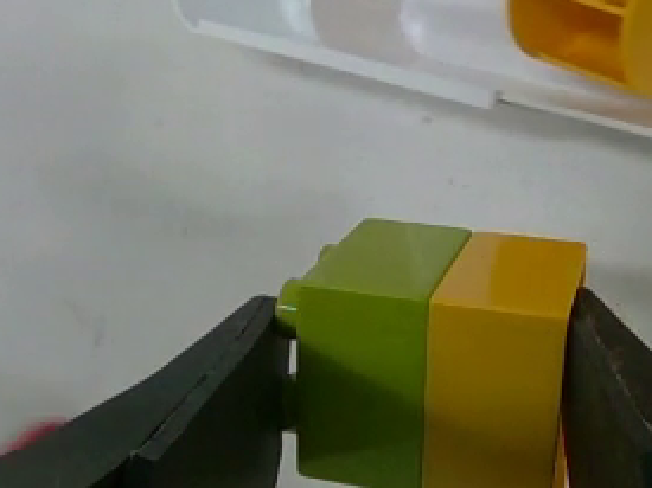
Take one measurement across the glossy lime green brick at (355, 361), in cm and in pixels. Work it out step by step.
Physical size ≈ 4.2 cm
Endpoints: (333, 478), (383, 220)
Size in the image = √((383 − 333)² + (478 − 220)²) = 263 px
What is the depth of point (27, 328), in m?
0.456
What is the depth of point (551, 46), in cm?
21.3
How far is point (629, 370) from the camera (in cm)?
10.6
